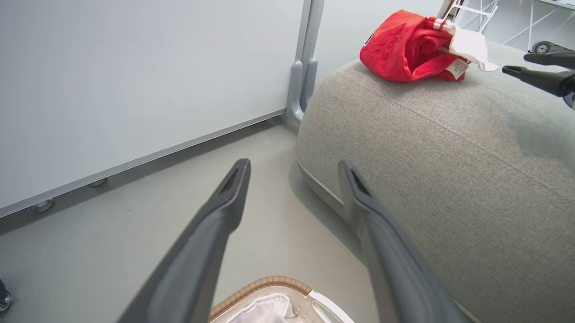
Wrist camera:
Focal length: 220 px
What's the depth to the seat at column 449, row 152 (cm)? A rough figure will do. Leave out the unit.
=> 28
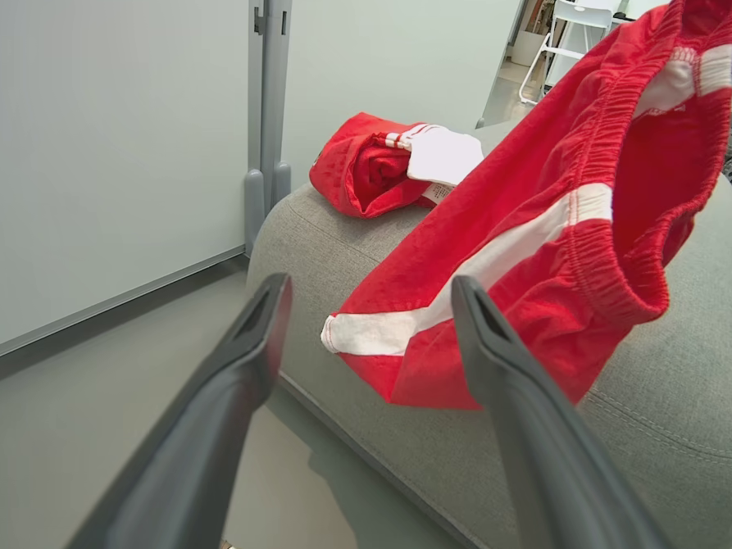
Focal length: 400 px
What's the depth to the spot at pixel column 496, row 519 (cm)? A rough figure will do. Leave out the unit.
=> 37
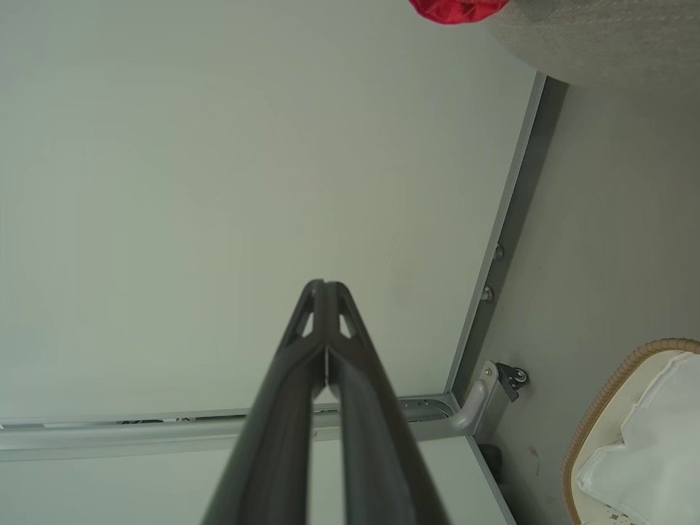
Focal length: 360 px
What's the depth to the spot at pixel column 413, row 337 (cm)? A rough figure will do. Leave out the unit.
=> 85
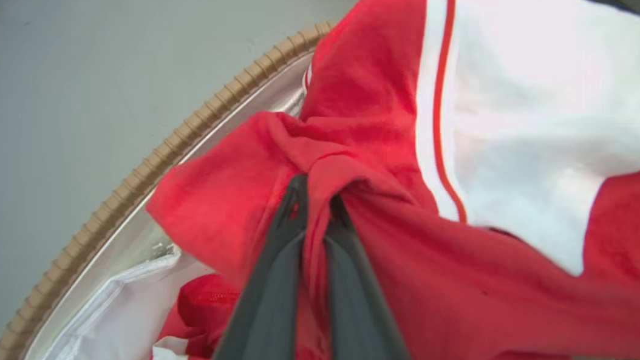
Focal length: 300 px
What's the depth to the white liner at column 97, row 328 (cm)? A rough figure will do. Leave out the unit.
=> 15
